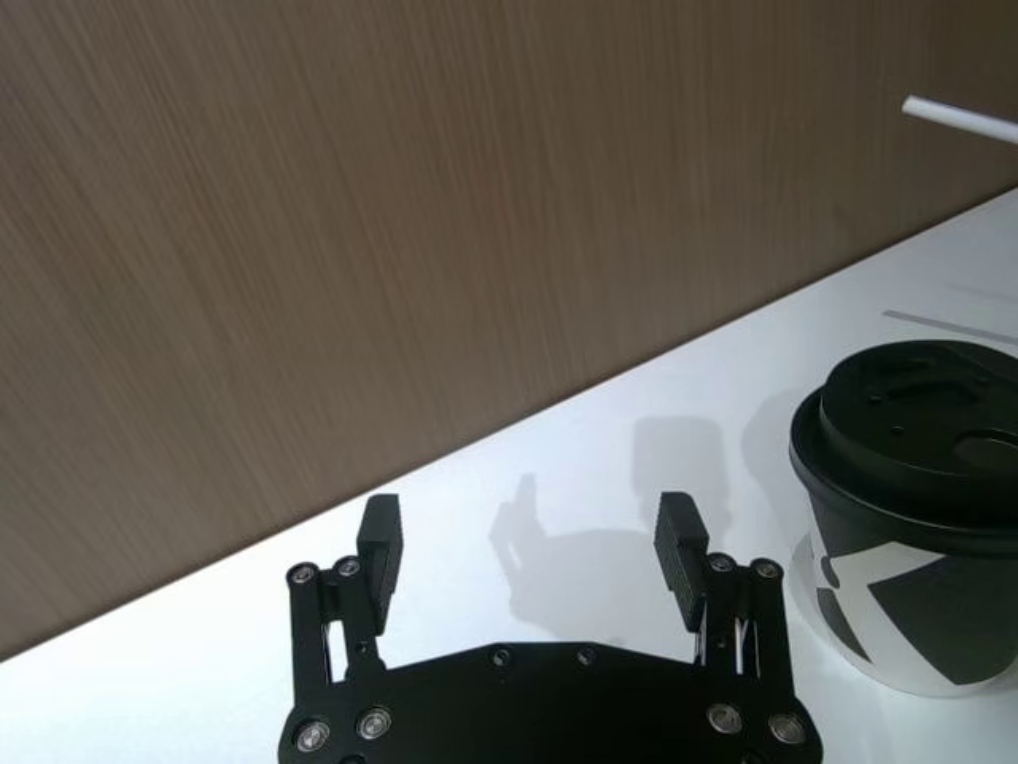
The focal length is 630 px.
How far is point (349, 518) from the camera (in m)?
0.379
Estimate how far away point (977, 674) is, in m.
0.213
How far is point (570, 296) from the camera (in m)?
0.418
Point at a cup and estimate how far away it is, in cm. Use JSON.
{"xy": [913, 541], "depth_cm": 17.6}
